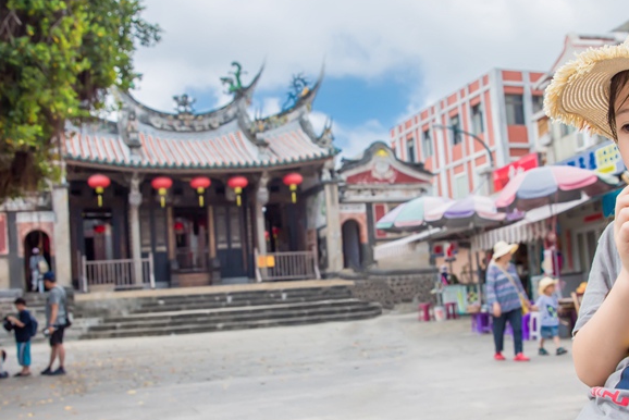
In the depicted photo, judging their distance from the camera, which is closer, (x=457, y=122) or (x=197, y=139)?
(x=197, y=139)

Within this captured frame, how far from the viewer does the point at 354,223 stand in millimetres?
26036

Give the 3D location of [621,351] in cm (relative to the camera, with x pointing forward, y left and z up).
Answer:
(132, -58, -27)

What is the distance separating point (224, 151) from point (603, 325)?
23.0 meters

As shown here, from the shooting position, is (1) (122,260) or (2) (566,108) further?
(1) (122,260)

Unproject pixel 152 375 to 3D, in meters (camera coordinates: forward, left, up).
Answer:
(9.42, 2.11, -2.18)

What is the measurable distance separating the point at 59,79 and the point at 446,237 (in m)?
14.2

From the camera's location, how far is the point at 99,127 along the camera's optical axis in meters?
22.9

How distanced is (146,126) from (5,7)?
16592 mm

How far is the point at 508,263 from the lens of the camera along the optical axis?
342 inches

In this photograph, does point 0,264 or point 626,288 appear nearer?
point 626,288

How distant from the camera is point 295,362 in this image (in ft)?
33.2

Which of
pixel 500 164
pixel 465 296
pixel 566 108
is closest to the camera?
pixel 566 108

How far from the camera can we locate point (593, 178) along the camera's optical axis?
1150 centimetres

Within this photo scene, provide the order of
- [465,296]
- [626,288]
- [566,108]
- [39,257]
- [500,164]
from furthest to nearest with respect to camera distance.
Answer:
[500,164], [39,257], [465,296], [566,108], [626,288]

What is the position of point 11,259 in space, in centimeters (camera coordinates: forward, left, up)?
(2137, 879, -147)

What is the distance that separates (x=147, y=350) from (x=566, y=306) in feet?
24.2

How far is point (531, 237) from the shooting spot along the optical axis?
15.6m

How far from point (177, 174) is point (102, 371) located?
13146 mm

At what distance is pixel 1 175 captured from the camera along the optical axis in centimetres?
935

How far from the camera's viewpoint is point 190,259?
25.1 metres

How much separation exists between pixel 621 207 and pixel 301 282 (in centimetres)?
2152

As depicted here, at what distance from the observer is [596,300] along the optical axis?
142cm
